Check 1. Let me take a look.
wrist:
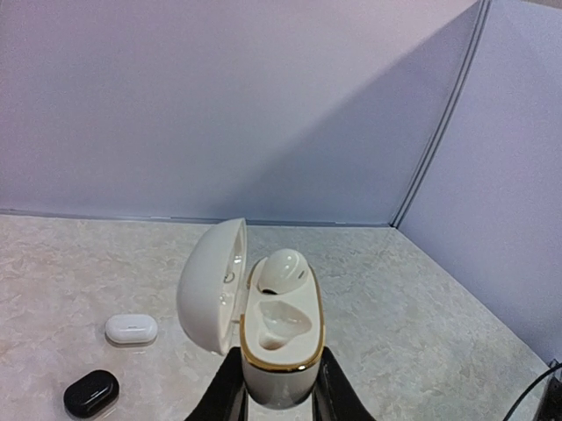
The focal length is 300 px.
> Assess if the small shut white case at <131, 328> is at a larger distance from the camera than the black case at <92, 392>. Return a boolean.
true
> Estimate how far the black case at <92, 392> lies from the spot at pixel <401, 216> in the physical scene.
1.041 metres
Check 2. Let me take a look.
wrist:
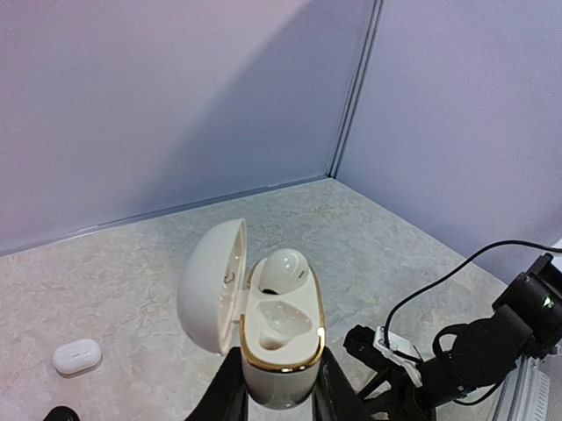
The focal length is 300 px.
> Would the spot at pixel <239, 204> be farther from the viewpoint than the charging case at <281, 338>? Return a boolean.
true
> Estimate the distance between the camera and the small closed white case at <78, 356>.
0.277 metres
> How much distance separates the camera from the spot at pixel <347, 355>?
0.398 metres
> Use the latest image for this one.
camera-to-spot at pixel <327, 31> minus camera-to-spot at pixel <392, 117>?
-0.135 metres
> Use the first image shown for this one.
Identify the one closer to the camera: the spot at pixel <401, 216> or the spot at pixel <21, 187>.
the spot at pixel <21, 187>
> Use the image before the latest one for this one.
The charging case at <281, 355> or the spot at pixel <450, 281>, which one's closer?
the charging case at <281, 355>
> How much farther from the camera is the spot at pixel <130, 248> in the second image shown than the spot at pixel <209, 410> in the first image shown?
0.441 metres
